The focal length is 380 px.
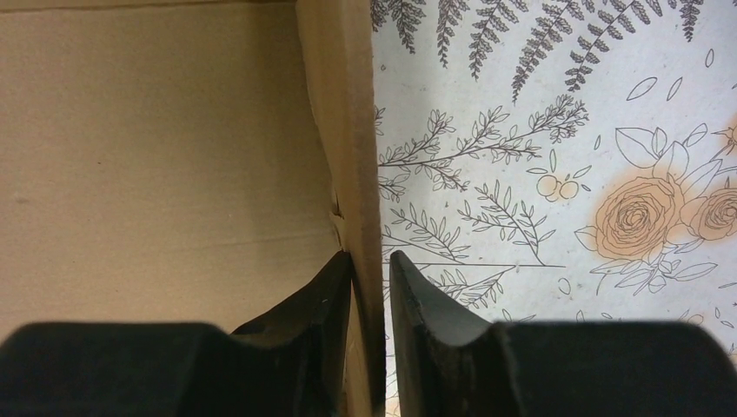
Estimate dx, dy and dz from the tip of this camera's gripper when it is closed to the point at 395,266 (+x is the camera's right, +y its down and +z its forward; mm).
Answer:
(9, 0, -23)

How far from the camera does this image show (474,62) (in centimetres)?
13.5

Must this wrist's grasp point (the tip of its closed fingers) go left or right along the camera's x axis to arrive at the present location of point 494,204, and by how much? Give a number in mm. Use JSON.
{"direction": "right", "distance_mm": 52}

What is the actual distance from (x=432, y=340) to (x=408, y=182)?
3.78 inches

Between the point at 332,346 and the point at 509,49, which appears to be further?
the point at 509,49

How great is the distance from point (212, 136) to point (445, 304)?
104mm

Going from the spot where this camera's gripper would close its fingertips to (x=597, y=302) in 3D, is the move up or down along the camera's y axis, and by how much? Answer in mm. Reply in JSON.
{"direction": "down", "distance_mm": 26}

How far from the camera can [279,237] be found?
6.21 inches

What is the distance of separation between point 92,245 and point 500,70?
17.3cm

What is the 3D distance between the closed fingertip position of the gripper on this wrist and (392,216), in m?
0.02

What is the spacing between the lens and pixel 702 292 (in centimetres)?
18.6

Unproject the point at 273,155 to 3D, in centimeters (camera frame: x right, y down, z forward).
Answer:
(-3.8, -2.2, 14.4)

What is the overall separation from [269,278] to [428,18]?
0.397 feet

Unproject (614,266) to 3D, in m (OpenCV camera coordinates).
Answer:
(0.114, 0.025, 0.176)

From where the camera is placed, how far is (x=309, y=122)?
14.0 centimetres

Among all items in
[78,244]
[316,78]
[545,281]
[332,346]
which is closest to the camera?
[332,346]

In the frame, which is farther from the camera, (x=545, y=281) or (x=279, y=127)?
(x=545, y=281)

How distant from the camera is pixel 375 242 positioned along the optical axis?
0.11 metres

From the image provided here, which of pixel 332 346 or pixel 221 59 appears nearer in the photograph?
pixel 332 346

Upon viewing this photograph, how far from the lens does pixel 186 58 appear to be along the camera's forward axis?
128 millimetres

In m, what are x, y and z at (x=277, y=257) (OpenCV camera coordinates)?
(-0.041, 0.019, 0.161)

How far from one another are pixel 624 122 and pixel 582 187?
0.03 meters

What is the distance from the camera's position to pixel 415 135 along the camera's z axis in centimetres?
14.4

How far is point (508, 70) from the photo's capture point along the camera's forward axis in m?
0.14

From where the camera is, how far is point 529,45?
134mm

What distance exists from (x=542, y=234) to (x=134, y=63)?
0.564ft

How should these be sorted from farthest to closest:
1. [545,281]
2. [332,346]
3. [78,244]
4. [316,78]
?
[545,281]
[78,244]
[316,78]
[332,346]
